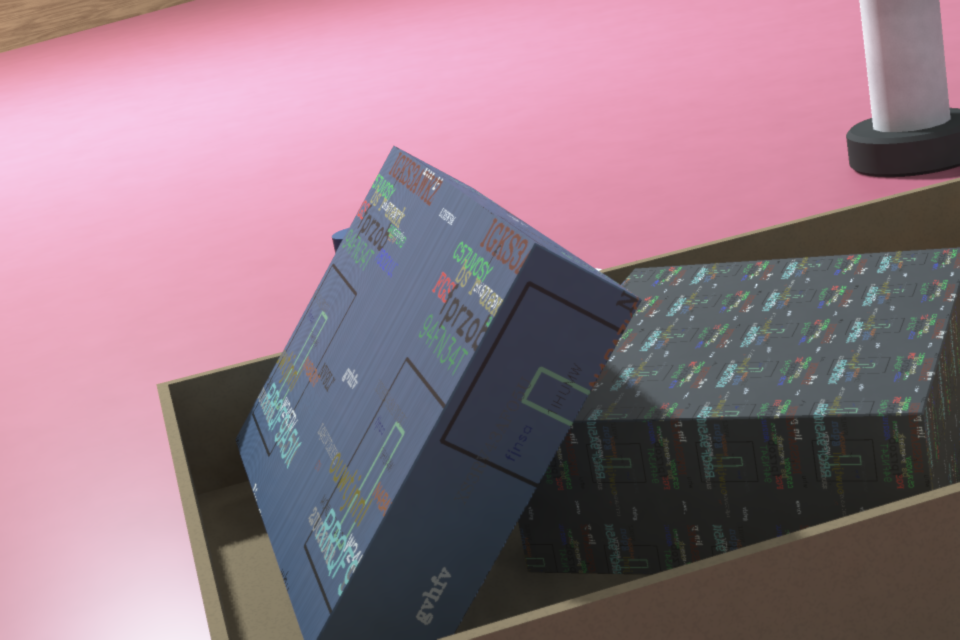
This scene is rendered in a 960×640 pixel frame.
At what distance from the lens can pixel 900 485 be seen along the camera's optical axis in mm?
665

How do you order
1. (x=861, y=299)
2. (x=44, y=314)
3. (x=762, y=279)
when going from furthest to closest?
1. (x=44, y=314)
2. (x=762, y=279)
3. (x=861, y=299)

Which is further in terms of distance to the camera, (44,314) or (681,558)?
(44,314)

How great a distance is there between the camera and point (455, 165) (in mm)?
1725

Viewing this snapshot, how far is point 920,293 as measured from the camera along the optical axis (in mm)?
792

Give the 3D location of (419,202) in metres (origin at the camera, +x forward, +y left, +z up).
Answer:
(0.790, 0.031, 0.060)

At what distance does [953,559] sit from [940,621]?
0.03 metres

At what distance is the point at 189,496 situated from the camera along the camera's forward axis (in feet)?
2.41

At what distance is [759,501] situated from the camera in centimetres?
69.3

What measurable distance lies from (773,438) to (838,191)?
68.9 centimetres

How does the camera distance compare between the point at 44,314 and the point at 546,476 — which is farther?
the point at 44,314

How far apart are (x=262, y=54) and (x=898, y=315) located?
98.46 inches

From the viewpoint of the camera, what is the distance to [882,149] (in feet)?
4.36

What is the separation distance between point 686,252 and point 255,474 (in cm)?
31.4

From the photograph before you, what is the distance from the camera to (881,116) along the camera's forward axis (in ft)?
4.42

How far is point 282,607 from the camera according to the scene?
766 millimetres

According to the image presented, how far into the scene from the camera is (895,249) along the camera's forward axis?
1.01 metres

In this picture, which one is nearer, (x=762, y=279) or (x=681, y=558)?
(x=681, y=558)

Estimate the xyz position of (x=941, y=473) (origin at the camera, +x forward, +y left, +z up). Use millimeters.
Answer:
(693, -208, -69)

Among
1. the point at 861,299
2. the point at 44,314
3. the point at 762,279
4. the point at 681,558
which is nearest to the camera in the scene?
the point at 681,558

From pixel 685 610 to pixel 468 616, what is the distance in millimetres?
171

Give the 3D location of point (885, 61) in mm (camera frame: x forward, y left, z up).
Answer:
(1324, -349, 222)

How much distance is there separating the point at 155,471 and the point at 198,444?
0.08 meters
